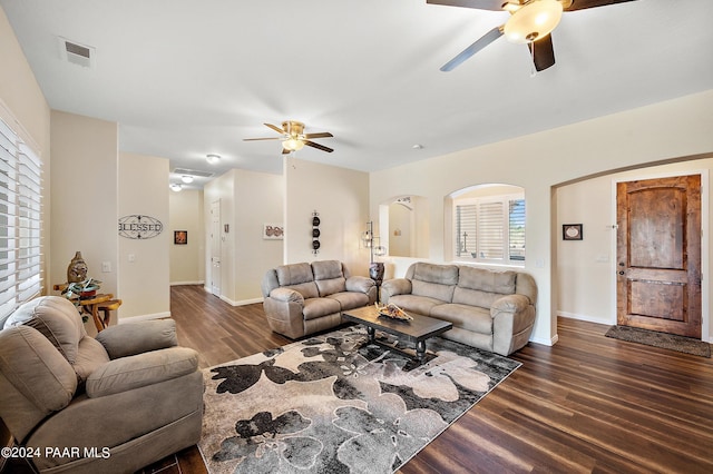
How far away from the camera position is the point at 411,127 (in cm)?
384

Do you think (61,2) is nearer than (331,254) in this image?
Yes

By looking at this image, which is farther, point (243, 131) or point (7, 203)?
point (243, 131)

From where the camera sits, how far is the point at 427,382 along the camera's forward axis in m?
2.89

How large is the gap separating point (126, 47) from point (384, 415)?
354cm

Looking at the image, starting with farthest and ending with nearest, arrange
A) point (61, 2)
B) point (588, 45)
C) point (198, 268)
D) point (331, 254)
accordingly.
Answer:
point (198, 268), point (331, 254), point (588, 45), point (61, 2)

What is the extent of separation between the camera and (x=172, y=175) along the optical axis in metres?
6.71

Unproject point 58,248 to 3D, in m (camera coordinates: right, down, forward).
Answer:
(-3.42, 0.13, 3.28)

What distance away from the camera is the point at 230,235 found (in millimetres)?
6359

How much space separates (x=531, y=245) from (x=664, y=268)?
2189mm

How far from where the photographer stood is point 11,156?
2133mm

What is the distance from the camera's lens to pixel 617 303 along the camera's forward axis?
4.67m

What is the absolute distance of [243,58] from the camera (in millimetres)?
2332

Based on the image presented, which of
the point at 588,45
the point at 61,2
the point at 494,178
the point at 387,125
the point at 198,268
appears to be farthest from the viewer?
the point at 198,268

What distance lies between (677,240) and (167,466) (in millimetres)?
6544

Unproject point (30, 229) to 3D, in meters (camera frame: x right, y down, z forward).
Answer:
(-3.01, -0.07, 2.64)

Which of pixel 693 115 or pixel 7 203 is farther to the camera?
pixel 693 115

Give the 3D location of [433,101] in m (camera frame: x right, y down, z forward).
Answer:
(0.84, -1.47, 3.10)

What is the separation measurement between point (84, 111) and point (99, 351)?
112 inches

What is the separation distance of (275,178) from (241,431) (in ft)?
18.2

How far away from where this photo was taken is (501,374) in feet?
10.1

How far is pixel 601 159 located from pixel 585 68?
59.5 inches

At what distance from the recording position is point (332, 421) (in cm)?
228
